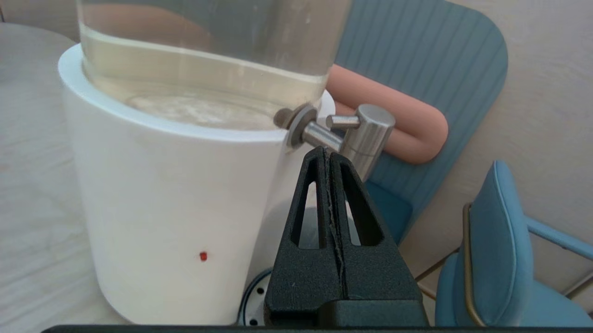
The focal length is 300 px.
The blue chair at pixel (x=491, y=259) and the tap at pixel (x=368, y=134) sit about 26.6 inches from each other.
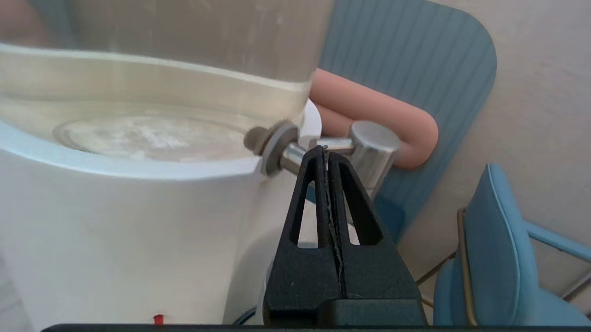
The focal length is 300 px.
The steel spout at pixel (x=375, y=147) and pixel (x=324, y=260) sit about 2.9 inches from each other.
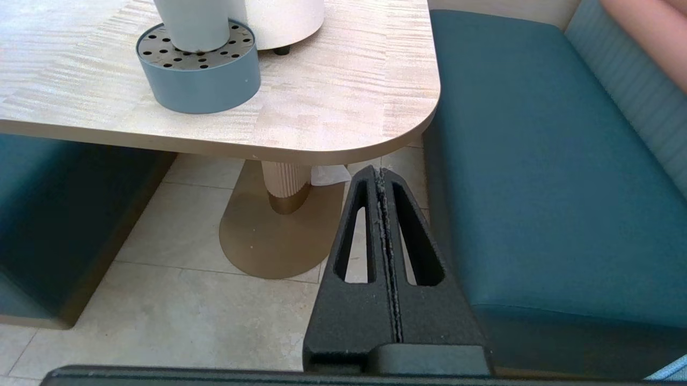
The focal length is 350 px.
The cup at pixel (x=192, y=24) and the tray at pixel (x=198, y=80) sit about 2.1 inches from each other.
